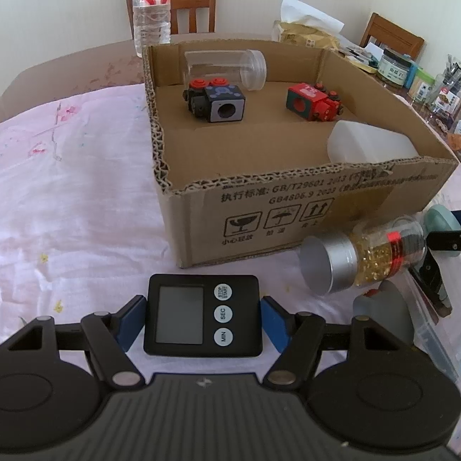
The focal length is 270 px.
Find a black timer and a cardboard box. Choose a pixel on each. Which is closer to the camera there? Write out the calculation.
Black timer: at (196, 316), depth ≈ 14.1 cm
Cardboard box: at (255, 184), depth ≈ 11.2 cm
Comparison: 11.2 < 14.1
Answer: cardboard box
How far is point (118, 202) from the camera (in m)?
0.196
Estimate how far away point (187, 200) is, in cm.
11.0
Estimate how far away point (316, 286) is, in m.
0.153
